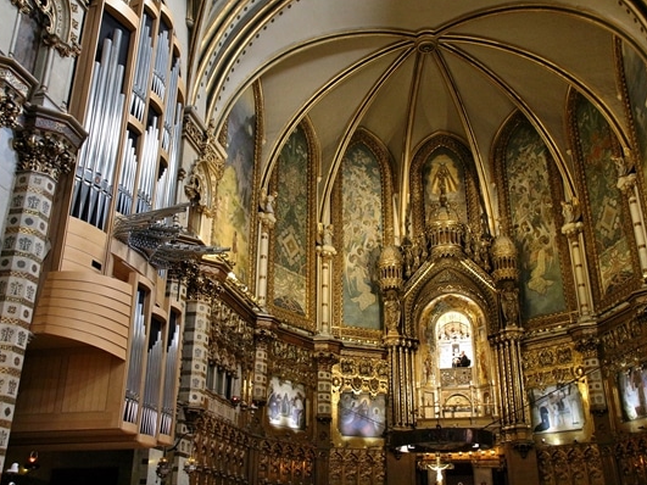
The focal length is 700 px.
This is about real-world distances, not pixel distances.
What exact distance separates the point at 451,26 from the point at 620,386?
13162mm

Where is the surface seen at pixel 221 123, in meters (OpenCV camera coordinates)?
(-3.00, -3.48, 20.31)

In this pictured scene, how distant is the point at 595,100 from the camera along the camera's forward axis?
75.7 feet

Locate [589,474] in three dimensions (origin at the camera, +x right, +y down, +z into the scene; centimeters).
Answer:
(821, 718, 2172)

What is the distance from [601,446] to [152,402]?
15.1m

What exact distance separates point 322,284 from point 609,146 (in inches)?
433

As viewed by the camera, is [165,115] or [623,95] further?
[623,95]

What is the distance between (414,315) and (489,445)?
18.9 feet

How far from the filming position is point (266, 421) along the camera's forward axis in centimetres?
2170

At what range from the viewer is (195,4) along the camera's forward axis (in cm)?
1859

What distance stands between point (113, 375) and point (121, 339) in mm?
608

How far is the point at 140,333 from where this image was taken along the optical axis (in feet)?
40.8

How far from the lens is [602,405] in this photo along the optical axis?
21.9 metres

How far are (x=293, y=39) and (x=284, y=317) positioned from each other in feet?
30.5

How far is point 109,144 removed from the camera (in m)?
12.9

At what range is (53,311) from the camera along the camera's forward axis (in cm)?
1082

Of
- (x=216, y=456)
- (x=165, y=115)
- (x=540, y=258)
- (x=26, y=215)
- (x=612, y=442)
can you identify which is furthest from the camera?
(x=540, y=258)

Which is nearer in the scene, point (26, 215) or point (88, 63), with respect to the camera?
point (26, 215)

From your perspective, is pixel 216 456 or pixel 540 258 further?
pixel 540 258

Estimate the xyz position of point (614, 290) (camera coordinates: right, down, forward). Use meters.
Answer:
(9.29, 1.54, 22.43)

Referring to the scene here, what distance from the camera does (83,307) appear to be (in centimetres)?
1100

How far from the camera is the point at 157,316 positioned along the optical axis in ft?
44.5

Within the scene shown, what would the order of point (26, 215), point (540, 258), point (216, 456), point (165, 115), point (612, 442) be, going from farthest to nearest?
point (540, 258), point (612, 442), point (216, 456), point (165, 115), point (26, 215)
